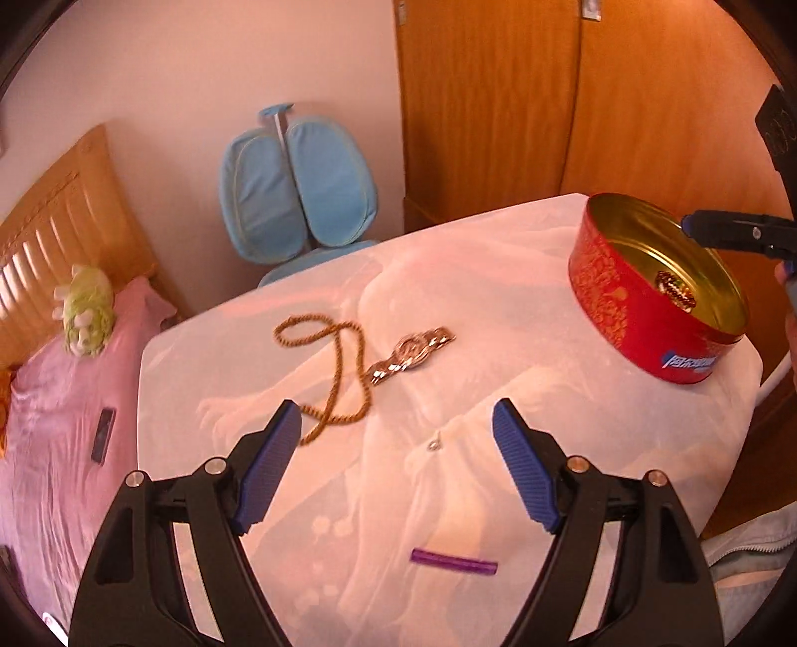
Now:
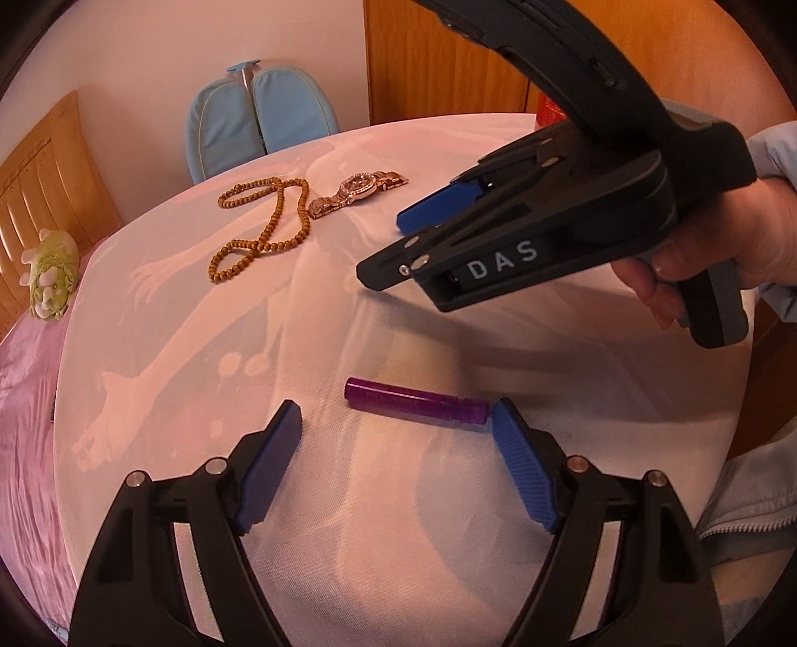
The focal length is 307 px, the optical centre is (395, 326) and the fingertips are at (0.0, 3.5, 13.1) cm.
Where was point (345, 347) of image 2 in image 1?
[409, 523]
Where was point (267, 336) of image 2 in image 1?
[348, 505]
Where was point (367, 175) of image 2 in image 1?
[419, 337]
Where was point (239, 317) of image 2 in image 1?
[323, 486]
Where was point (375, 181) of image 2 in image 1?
[426, 347]
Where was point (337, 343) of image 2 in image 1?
[402, 518]
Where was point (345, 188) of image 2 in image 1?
[399, 352]
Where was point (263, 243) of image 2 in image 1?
[331, 410]
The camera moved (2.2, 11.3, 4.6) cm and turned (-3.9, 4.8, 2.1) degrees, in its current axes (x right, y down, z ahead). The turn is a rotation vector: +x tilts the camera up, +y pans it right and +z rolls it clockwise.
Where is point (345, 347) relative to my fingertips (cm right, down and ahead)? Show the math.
Match in image 1: (409, 523)
Lens distortion: too large to triangulate
Estimated depth ~ 14.6 cm
Right of the camera = (x - centre x) * depth / focal length = (345 - 395) * 14.6 / 307 = -2.4 cm
Down from the camera = (y - centre y) * depth / focal length = (347 - 326) * 14.6 / 307 = 1.0 cm
Offset = (right, down, depth) - fingertips = (-2.4, 1.0, 14.6) - (0.0, 3.5, 13.1) = (-2.4, -2.5, 1.5) cm
Is that point where the fingertips would close? no
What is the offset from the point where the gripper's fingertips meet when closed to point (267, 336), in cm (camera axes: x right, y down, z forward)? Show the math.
Match in image 1: (348, 505)
Lens distortion: too large to triangulate
Estimated depth ~ 15.1 cm
Right of the camera ~ -6.7 cm
Down from the camera ~ 0.5 cm
Offset = (right, down, depth) - fingertips = (-6.7, 0.5, 15.1) - (0.0, 3.5, 13.1) = (-6.7, -3.0, 2.0) cm
Is that point where the fingertips would close? no
